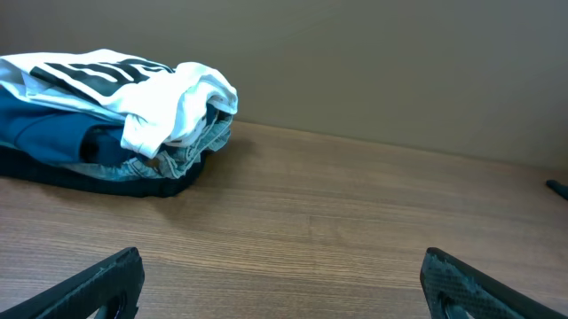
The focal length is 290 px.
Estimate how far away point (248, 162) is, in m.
0.476
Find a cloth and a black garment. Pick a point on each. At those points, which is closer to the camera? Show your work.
Cloth: pixel (62, 136), depth: about 29.5 cm
Black garment: pixel (20, 167), depth: about 33.8 cm
Depths: 29.5 < 33.8
Closer to the camera: cloth
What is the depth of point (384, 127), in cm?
63.5
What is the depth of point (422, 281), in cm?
9.5
